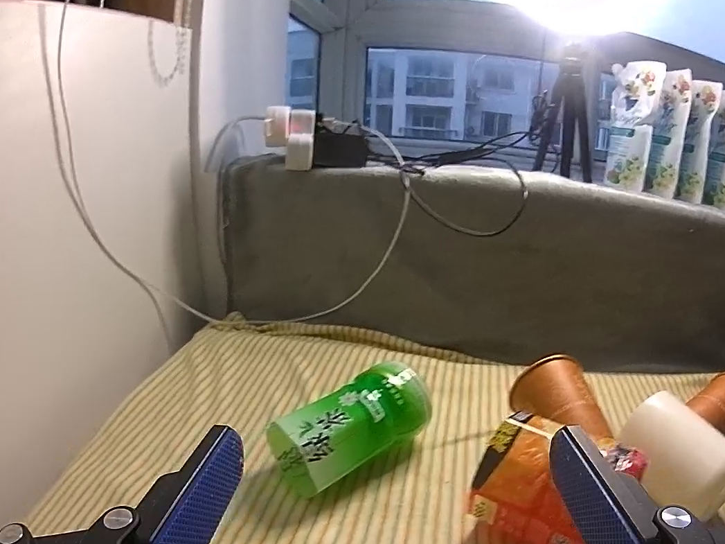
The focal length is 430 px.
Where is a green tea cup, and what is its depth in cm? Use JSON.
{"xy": [350, 438], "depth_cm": 27.3}
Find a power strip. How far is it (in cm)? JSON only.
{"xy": [304, 136], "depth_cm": 45.4}
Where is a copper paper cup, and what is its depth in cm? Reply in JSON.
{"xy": [556, 396], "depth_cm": 30.8}
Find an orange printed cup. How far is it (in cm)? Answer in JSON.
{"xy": [525, 499], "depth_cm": 21.4}
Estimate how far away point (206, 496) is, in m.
0.08
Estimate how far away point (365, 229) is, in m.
0.47
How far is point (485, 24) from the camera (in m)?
0.97
